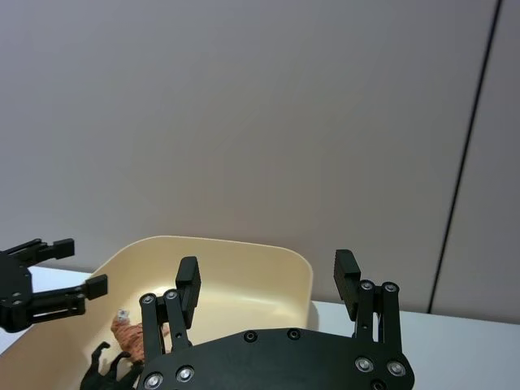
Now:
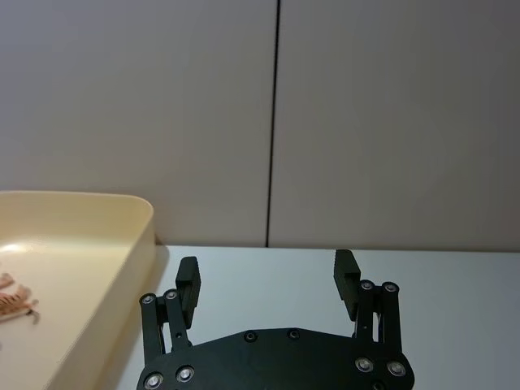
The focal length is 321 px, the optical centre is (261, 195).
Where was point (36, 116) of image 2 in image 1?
[199, 165]
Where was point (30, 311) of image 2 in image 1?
hidden
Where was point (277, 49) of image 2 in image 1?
[483, 88]
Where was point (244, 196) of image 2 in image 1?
[411, 254]
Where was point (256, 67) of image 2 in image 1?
[452, 110]
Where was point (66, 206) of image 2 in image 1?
[216, 254]
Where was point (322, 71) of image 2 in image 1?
out of view
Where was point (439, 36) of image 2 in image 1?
out of view
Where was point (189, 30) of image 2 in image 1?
[376, 72]
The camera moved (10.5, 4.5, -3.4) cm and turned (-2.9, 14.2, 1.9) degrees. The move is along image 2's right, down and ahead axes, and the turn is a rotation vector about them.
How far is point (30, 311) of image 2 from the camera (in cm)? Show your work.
Match in image 1: hidden, so can't triangulate
Estimated depth ≈ 35.1 cm
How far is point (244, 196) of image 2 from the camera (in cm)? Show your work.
Match in image 1: (411, 254)
Lens distortion: small
Without the rotation = (411, 254) rotated by (2.9, -14.2, -1.9) degrees = (323, 230)
Disparity in x = 323 - 244 = 79 px
Pixels from centre = 323 - 261 = 62 px
Depth = (focal length * move right - pixels from centre * move ahead) / disparity = (321 * 10.5 - 62 * (-3.4)) / 79 = (3370.5 - (-210.8)) / 79 = 3581.3 / 79 = 45.3 cm
